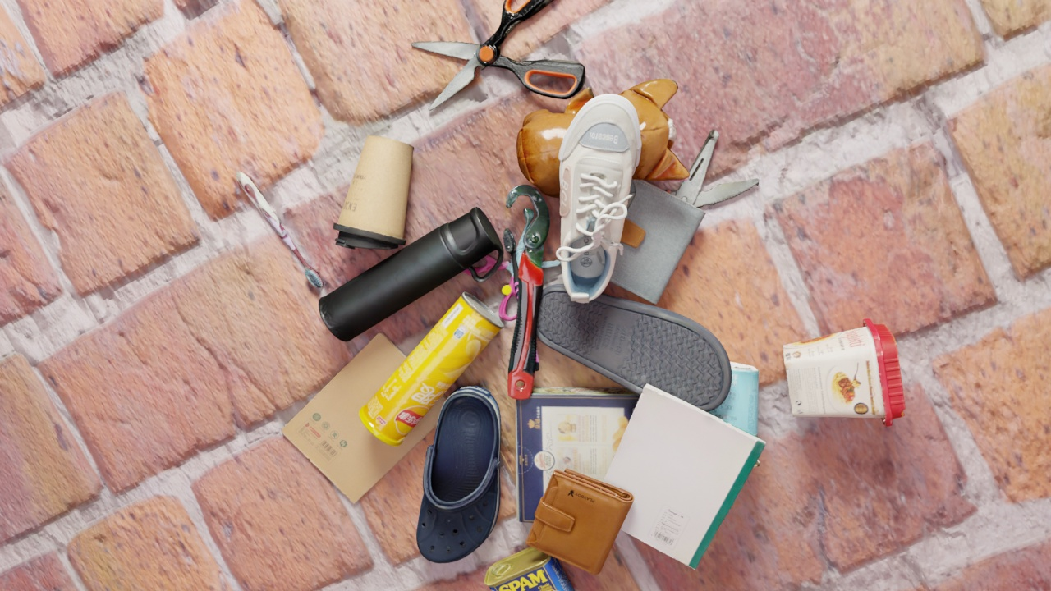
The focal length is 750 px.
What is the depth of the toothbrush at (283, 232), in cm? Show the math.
Opposite edges: (237, 172), (323, 290)
Actual size across the line of sight ≈ 19.5 cm
Size in pixels = √((323 − 237)² + (290 − 172)²) = 146 px
Distance = focal length × actual size ÷ size in pixels = 750 × 19.5 ÷ 146 = 100.2 cm
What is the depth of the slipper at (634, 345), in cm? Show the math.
Opposite edges: (537, 323), (731, 374)
Actual size across the line of sight ≈ 25.2 cm
Size in pixels = √((731 − 537)² + (374 − 323)²) = 201 px
Distance = focal length × actual size ÷ size in pixels = 750 × 25.2 ÷ 201 = 94.0 cm
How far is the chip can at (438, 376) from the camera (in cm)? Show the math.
Opposite edges: (486, 305), (373, 434)
Actual size across the line of sight ≈ 22.3 cm
Size in pixels = √((486 − 373)² + (434 − 305)²) = 171 px
Distance = focal length × actual size ÷ size in pixels = 750 × 22.3 ÷ 171 = 97.8 cm
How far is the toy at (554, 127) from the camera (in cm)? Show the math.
Opposite edges: (516, 151), (674, 129)
Actual size across the line of sight ≈ 19.0 cm
Size in pixels = √((674 − 516)² + (151 − 129)²) = 160 px
Distance = focal length × actual size ÷ size in pixels = 750 × 19.0 ÷ 160 = 89.1 cm
